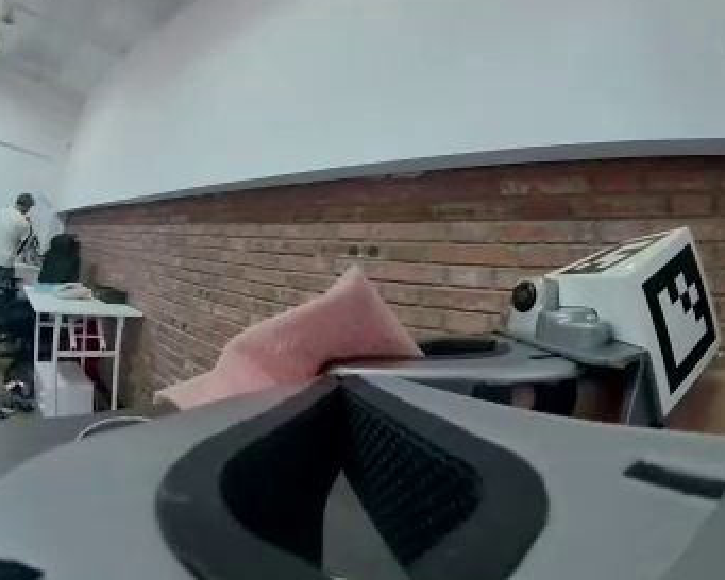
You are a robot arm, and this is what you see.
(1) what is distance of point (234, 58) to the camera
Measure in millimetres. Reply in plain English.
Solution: Looks like 1194mm.
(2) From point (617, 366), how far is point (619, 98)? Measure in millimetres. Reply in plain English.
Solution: Roughly 746mm in a straight line.
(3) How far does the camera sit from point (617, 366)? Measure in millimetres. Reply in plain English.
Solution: 115mm.
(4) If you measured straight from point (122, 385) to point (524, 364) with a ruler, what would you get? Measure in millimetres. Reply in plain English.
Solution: The distance is about 2524mm.
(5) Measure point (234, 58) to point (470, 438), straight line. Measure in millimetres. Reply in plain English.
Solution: My estimate is 1706mm.
